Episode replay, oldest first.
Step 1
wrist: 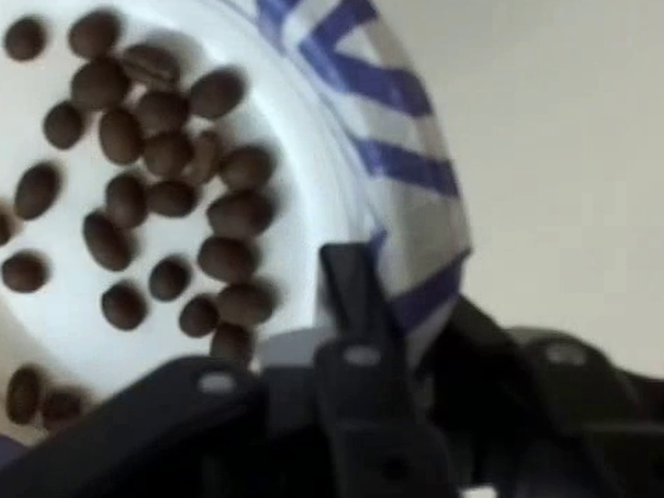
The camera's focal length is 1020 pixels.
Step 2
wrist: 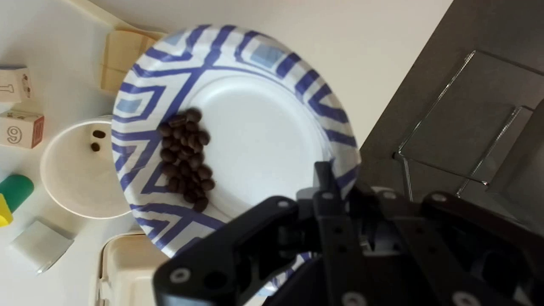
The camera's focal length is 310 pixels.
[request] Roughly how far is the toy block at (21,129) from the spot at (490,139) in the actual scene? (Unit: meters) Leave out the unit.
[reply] 1.946
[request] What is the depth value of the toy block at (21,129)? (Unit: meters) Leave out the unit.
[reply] 0.306
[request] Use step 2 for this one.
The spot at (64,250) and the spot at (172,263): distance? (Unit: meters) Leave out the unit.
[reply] 0.354
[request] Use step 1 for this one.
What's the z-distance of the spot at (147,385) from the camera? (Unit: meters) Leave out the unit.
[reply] 0.120
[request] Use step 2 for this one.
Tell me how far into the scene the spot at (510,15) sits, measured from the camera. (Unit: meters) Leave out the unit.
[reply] 1.429
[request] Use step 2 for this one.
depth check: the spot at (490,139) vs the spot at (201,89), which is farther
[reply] spot at (490,139)
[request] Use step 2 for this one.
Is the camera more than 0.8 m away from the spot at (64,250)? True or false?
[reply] false
